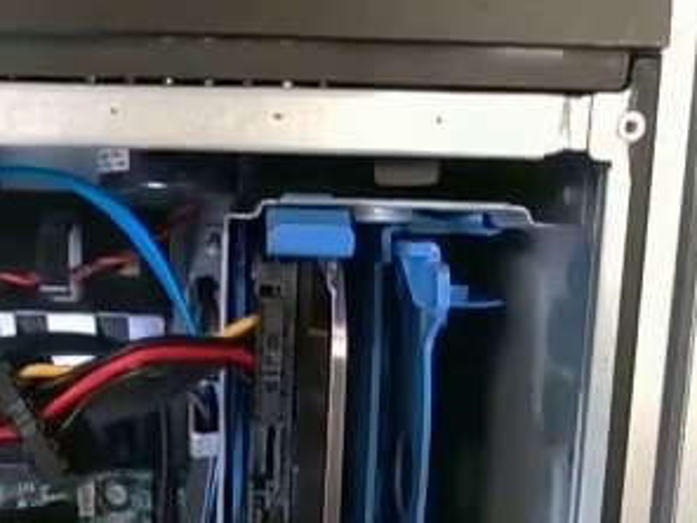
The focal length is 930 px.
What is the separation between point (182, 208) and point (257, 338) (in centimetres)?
6.3

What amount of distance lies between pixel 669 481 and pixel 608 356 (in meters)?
0.212

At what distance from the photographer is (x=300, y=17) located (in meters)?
0.165

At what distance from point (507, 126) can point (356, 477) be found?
10.0 cm

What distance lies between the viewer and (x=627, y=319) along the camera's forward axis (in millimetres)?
178

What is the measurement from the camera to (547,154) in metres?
0.176

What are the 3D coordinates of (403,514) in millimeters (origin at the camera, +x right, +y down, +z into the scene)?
(13, 61, 222)

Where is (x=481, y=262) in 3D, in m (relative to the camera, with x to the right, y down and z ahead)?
(0.031, 0.001, 0.226)

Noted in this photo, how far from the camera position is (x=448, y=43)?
0.556 ft

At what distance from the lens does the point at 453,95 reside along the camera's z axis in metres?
0.170

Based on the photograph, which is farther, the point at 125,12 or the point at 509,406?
the point at 509,406

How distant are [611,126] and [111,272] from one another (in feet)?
0.399

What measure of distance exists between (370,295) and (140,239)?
5.6cm

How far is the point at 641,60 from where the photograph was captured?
17.4 cm

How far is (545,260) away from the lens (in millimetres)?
216

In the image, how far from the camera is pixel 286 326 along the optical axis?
7.12 inches

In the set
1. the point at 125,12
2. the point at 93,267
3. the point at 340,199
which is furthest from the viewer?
the point at 93,267

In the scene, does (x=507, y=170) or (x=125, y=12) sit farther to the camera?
(x=507, y=170)

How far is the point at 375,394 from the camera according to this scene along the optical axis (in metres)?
0.224

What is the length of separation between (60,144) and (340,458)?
0.083 meters

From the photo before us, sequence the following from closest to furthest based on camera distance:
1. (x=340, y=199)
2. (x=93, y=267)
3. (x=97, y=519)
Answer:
(x=340, y=199) < (x=93, y=267) < (x=97, y=519)

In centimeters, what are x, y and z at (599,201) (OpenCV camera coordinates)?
(4.5, -1.0, 18.0)

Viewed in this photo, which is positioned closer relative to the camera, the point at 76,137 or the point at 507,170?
the point at 76,137
